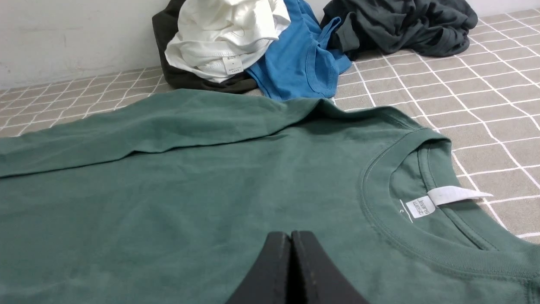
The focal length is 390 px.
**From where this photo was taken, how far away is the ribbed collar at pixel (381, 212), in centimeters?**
33.3 centimetres

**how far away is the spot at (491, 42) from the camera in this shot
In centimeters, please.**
60.7 centimetres

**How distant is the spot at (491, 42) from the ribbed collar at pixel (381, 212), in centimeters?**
43.1 centimetres

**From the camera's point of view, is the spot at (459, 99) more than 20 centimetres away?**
yes

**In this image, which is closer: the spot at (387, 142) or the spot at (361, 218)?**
the spot at (361, 218)

